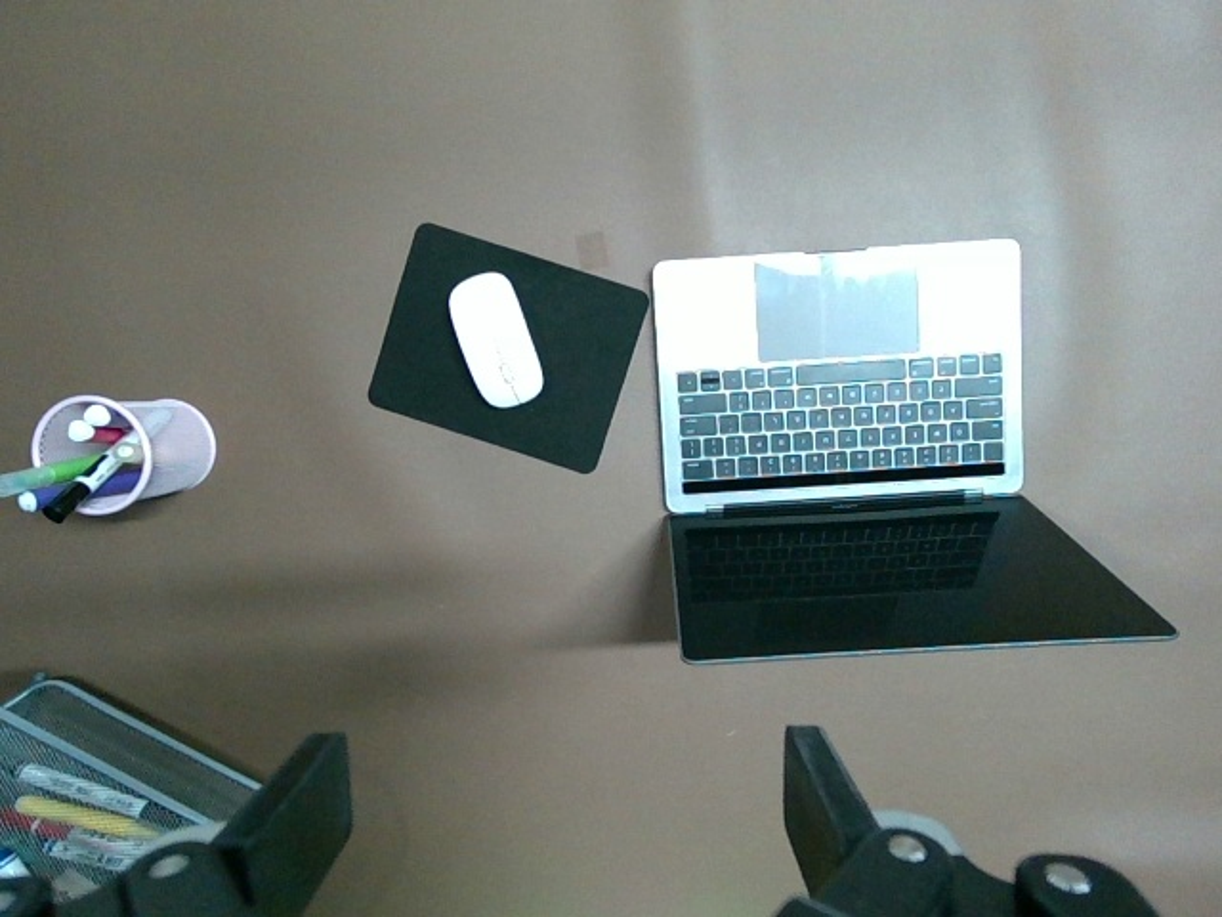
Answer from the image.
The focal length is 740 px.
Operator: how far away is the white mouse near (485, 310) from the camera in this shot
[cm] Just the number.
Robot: 61.0
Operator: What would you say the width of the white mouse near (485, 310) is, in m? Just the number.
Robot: 0.057
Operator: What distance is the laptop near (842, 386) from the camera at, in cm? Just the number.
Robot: 62.1
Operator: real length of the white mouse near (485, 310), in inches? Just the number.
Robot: 4.5
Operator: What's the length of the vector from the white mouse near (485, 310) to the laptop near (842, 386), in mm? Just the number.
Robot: 304
